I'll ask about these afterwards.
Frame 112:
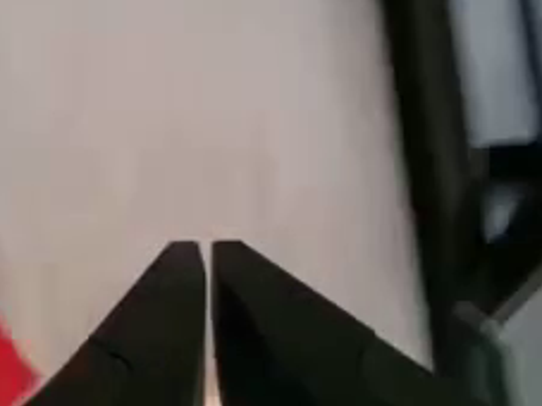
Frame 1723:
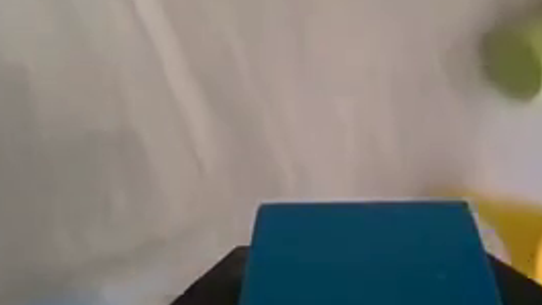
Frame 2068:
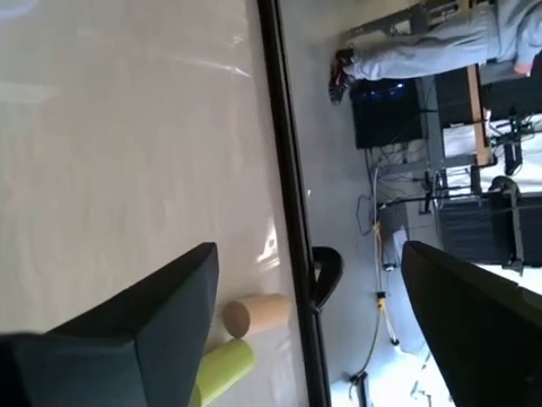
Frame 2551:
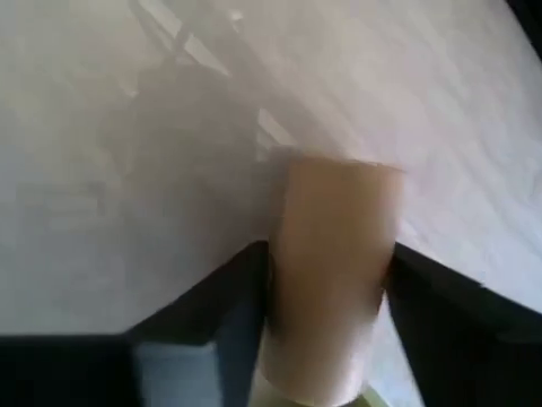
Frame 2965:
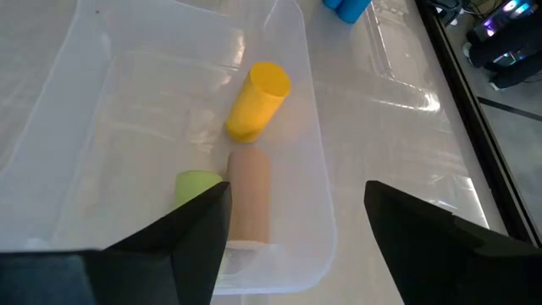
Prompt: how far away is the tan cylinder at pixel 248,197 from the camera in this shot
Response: 17 cm.

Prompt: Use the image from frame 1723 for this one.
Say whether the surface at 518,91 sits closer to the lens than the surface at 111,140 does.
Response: no

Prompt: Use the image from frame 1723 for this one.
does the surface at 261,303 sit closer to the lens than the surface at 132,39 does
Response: yes

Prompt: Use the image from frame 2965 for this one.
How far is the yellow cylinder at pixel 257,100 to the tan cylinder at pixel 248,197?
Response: That's roughly 6 cm.

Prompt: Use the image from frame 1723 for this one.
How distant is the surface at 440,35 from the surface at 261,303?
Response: My estimate is 21 cm.

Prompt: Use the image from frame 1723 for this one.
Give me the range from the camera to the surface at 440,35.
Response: Close to 26 cm.

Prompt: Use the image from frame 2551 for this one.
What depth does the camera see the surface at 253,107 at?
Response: Looks like 10 cm.

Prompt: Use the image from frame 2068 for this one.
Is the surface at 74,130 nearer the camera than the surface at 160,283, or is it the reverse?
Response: The surface at 160,283 is closest.

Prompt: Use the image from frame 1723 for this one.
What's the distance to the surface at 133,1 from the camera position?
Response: Depth: 22 cm.

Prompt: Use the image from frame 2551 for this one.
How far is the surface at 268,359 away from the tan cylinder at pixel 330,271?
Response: Estimated: 3 cm.

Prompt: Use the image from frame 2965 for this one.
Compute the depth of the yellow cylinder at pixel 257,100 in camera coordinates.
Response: The camera is 18 cm from the yellow cylinder at pixel 257,100.

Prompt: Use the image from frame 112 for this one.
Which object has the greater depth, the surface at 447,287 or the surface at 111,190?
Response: The surface at 447,287, it's more distant.

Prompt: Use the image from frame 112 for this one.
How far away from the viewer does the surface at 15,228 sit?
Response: Around 20 cm.

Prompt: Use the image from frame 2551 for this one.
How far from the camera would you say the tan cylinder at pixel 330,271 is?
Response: That's 9 cm.

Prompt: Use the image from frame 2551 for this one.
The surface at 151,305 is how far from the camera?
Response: 10 cm from the camera.

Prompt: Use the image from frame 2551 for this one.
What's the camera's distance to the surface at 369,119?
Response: Roughly 11 cm.

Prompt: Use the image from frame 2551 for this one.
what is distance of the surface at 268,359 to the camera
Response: Its depth is about 10 cm.

